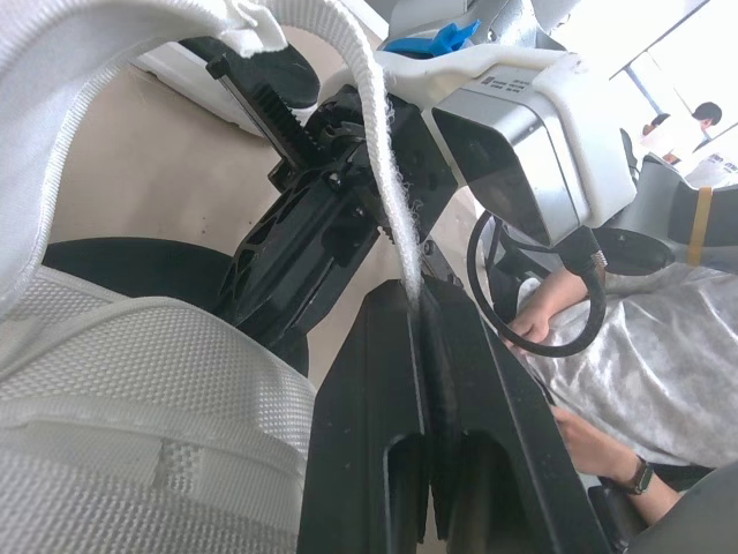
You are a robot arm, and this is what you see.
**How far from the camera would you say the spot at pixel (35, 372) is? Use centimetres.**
9.0 centimetres

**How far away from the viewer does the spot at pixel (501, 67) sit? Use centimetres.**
12.2 centimetres

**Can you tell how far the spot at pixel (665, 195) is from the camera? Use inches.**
10.8 inches

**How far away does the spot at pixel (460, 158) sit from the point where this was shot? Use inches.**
5.4 inches

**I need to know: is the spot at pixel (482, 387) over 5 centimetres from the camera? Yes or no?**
yes

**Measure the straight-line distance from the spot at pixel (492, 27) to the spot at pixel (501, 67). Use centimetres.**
6.3 centimetres

